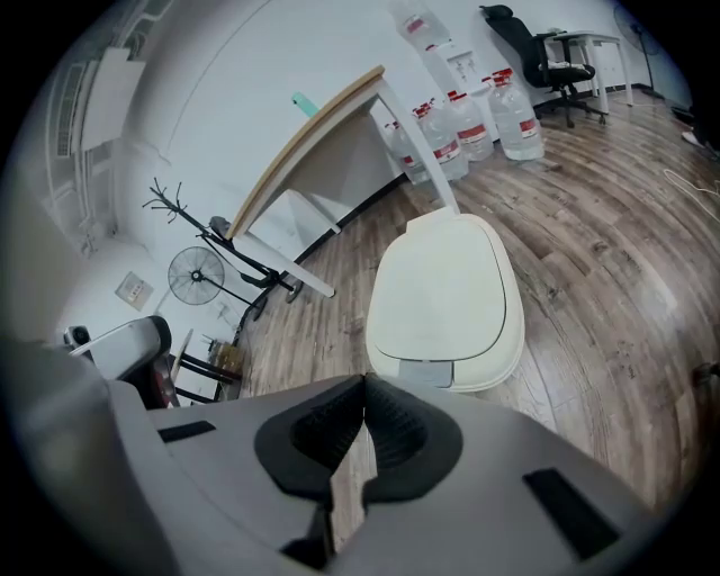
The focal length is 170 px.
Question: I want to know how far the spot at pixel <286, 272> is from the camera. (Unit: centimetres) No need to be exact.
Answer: 244

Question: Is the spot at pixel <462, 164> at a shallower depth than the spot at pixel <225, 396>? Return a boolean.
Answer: true

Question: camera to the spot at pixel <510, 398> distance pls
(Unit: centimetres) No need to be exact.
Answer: 38

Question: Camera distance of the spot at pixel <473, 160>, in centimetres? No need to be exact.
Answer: 108

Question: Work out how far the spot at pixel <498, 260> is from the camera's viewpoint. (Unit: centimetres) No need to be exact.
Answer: 20

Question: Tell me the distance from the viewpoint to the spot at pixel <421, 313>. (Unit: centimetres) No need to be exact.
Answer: 24

